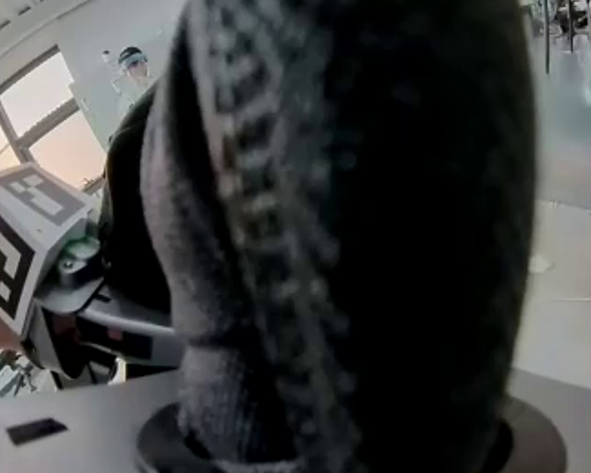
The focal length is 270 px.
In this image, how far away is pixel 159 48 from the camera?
215.9cm

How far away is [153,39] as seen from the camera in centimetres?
214.6

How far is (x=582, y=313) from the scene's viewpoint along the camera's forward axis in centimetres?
56.8

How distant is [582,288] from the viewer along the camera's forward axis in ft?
1.983

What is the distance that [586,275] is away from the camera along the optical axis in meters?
0.594

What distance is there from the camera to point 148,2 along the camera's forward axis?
2.108 meters
